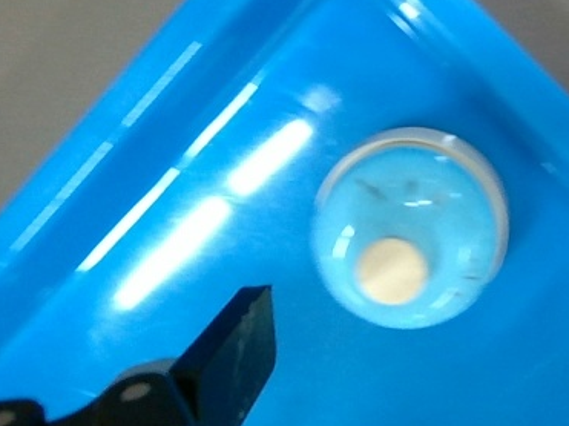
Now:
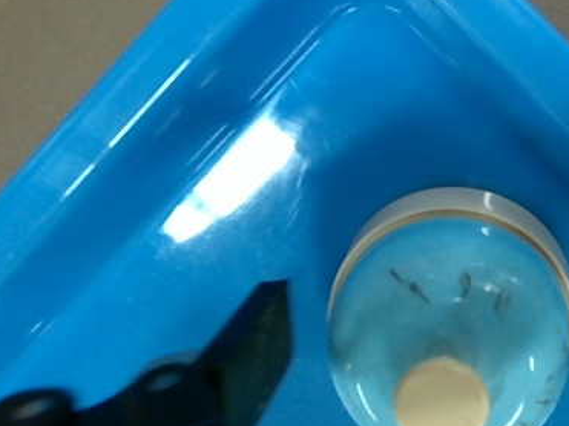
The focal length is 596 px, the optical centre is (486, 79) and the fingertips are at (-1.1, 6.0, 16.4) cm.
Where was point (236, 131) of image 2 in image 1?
[246, 84]
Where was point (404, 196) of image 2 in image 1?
[378, 133]
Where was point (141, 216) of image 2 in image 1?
[164, 164]
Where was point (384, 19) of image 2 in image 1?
out of view
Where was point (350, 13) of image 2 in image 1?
out of view
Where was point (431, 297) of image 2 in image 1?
[388, 198]
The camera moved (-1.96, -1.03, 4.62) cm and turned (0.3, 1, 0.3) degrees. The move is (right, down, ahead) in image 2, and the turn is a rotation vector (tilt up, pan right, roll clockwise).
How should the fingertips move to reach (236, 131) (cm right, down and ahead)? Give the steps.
Same point in image 1: (246, 84)
Lens distortion: small
With the camera's turn undone = (246, 84) rotated by (-0.3, -1, -0.3) degrees = (234, 88)
Disparity in y = 88 - 131 = -43 px
Pixels from centre = 88 - 79 = 9 px
Depth = (focal length * move down - pixels from centre * move ahead) / disparity = (596 * (-1.03) - 9 * 4.62) / (-43) = (-613.88 - 41.58) / (-43) = -655.46 / (-43) = 15.2 cm
Right of the camera = (x - centre x) * depth / focal length = (236 - 486) * 15.2 / 596 = -6.4 cm
Down from the camera = (y - centre y) * depth / focal length = (131 - 79) * 15.2 / 596 = 1.3 cm
Offset = (right, down, depth) - fingertips = (-6.4, 1.3, 15.2) - (-1.1, 6.0, 16.4) = (-5.3, -4.7, -1.2) cm
Is that point where the fingertips would close? no
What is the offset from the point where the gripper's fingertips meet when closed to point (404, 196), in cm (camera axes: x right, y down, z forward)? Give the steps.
Same point in image 1: (378, 133)
Lens distortion: small
With the camera's turn undone = (378, 133) rotated by (-0.3, -1, -0.3) degrees = (367, 137)
Disparity in y = 137 - 196 = -59 px
Pixels from centre = 137 - 79 = 58 px
Depth = (focal length * move down - pixels from centre * move ahead) / disparity = (596 * (-1.03) - 58 * 4.62) / (-59) = (-613.88 - 267.96) / (-59) = -881.84 / (-59) = 14.9 cm
Right of the camera = (x - centre x) * depth / focal length = (404 - 486) * 14.9 / 596 = -2.0 cm
Down from the camera = (y - centre y) * depth / focal length = (196 - 79) * 14.9 / 596 = 2.9 cm
Offset = (right, down, depth) - fingertips = (-2.0, 2.9, 14.9) - (-1.1, 6.0, 16.4) = (-0.9, -3.1, -1.5) cm
Is that point where the fingertips would close? no
